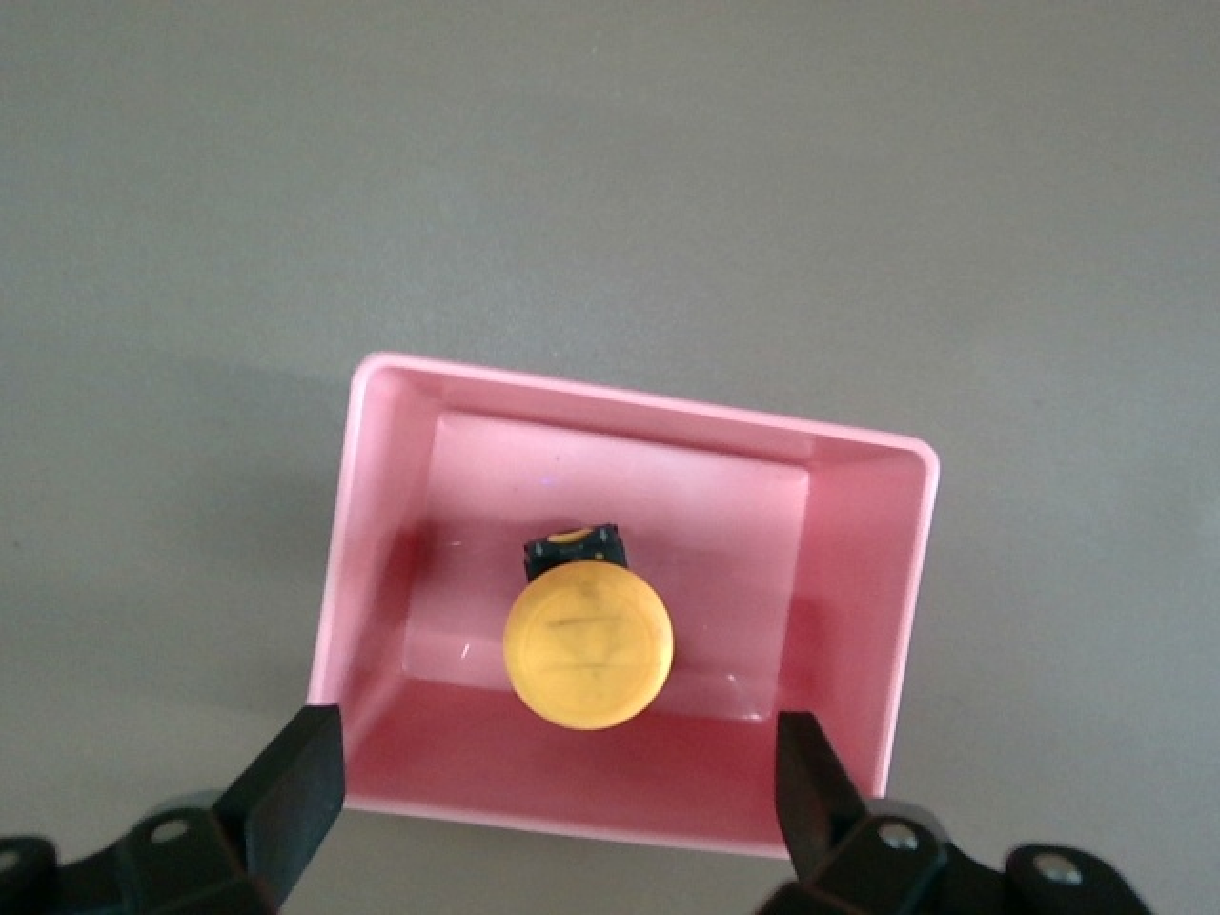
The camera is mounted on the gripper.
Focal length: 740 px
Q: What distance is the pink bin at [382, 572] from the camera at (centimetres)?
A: Looks like 20.3cm.
